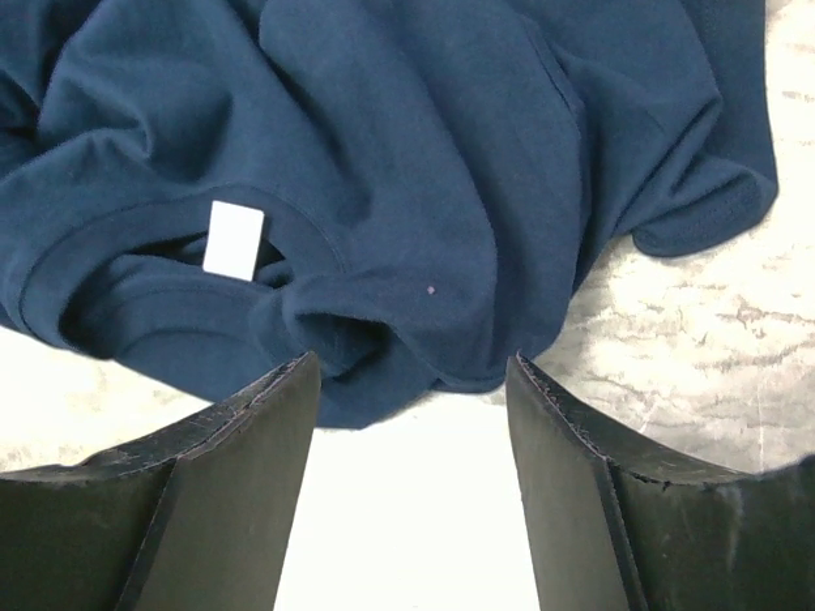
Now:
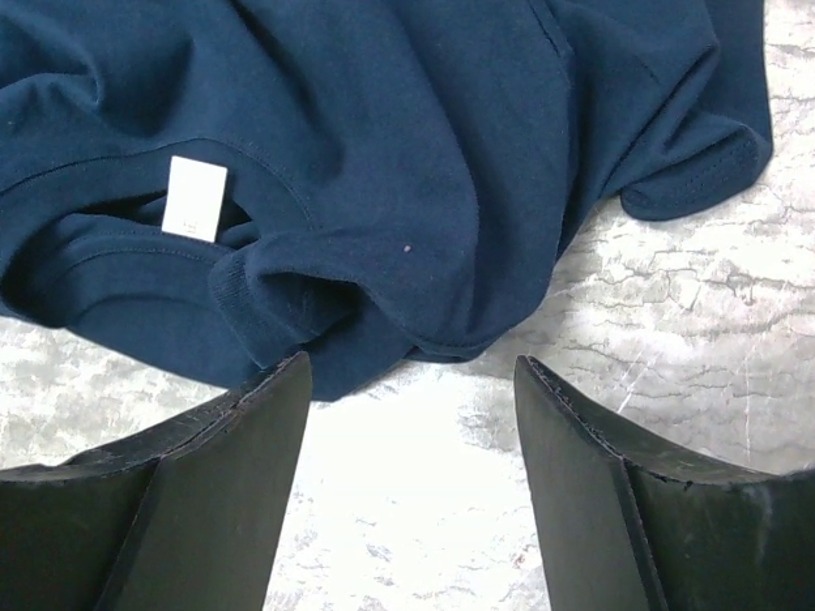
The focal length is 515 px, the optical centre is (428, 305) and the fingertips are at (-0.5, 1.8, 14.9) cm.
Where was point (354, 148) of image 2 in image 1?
[381, 194]
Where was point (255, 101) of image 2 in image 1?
[289, 151]
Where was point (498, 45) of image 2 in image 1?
[513, 99]
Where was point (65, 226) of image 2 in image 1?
[117, 266]
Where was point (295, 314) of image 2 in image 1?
[328, 349]
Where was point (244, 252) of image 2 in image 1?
[282, 293]
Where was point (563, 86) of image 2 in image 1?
[574, 137]
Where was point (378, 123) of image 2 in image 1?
[403, 172]
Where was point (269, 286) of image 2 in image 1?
[305, 325]
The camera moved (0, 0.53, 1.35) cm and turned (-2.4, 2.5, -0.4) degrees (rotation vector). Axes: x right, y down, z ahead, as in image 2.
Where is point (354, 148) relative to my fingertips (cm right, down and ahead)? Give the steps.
Match in image 1: (381, 194)
Lens distortion: small
Without the rotation = (381, 194) rotated by (2.4, -2.5, 0.4) degrees = (359, 170)
Shift in y = 170 - 148 = 22 px
Pixels from centre = 170 - 305 = -135 px
Depth = (focal length · move down - pixels from centre · move ahead) / shift = (515 · 0.53 - (-135) · 1.35) / 22 = (272.95 - (-182.25)) / 22 = 455.2 / 22 = 20.7 cm
Right of the camera = (x - centre x) · depth / focal length = (354 - 428) · 20.7 / 515 = -3.0 cm
Down from the camera = (y - centre y) · depth / focal length = (148 - 305) · 20.7 / 515 = -6.3 cm
From the fingertips = (right, down, depth) - fingertips = (-3.0, -6.3, 20.7) - (-0.5, 1.8, 14.9) = (-2.5, -8.1, 5.8) cm
Between the fingers? no
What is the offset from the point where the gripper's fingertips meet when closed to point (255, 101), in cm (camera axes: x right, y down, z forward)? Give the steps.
Match in image 1: (289, 151)
Lens distortion: small
Without the rotation = (289, 151) rotated by (2.4, -2.5, 0.4) degrees = (264, 124)
Shift in y = 124 - 101 = 23 px
Pixels from centre = 124 - 305 = -181 px
Depth = (focal length · move down - pixels from centre · move ahead) / shift = (515 · 0.53 - (-181) · 1.35) / 23 = (272.95 - (-244.35)) / 23 = 517.3 / 23 = 22.5 cm
Right of the camera = (x - centre x) · depth / focal length = (255 - 428) · 22.5 / 515 = -7.6 cm
Down from the camera = (y - centre y) · depth / focal length = (101 - 305) · 22.5 / 515 = -8.9 cm
From the fingertips = (right, down, depth) - fingertips = (-7.6, -8.9, 22.5) - (-0.5, 1.8, 14.9) = (-7.1, -10.7, 7.6) cm
Between the fingers? no
